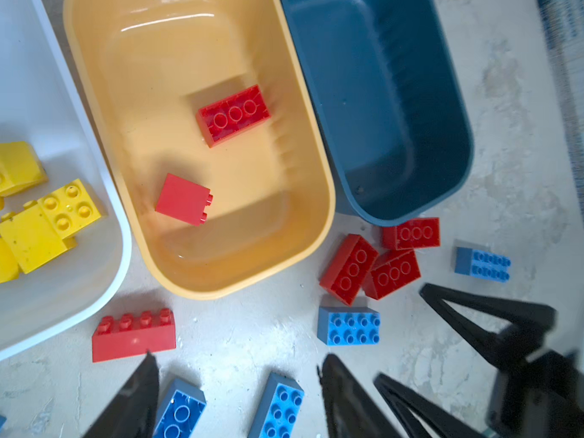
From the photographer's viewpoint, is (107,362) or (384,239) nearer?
(107,362)

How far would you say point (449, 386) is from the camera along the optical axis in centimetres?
40.5

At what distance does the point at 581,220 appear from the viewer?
52.5cm

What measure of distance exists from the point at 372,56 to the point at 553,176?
0.349 m

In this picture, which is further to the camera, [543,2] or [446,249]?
[543,2]

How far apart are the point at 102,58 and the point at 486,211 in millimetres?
485

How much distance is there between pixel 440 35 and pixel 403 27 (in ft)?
0.135

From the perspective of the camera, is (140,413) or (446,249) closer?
(140,413)

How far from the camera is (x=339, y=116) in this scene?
0.318 m

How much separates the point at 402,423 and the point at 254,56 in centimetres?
30.6

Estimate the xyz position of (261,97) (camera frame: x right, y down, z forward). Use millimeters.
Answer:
(-30, -108, 264)

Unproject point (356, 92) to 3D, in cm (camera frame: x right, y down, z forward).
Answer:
(7.0, -13.3, 33.0)

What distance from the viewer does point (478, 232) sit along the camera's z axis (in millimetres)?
428

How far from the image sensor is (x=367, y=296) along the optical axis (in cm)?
34.9

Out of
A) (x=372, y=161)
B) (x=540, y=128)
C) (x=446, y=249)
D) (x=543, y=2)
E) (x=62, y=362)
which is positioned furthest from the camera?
(x=543, y=2)

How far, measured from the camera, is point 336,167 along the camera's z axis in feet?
0.828

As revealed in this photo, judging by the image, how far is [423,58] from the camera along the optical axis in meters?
0.328

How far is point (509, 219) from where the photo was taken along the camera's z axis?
0.455 meters

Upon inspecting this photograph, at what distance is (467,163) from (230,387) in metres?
0.316

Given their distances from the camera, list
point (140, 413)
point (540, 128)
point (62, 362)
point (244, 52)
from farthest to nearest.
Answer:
point (540, 128) → point (244, 52) → point (62, 362) → point (140, 413)

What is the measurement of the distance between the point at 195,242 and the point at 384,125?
248mm

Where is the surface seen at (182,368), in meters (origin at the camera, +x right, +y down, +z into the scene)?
(-0.103, 0.131, 0.260)

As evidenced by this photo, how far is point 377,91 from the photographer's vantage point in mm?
344
